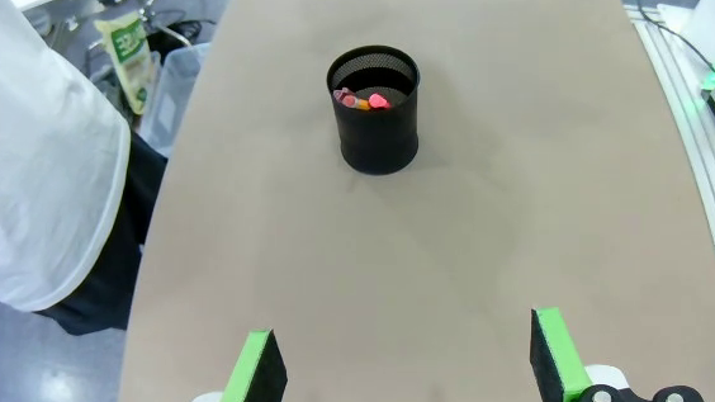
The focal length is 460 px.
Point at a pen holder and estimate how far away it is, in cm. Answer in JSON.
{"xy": [378, 137], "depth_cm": 40.9}
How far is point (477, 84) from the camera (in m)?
0.518
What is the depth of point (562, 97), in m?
0.507
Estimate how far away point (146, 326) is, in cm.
39.2
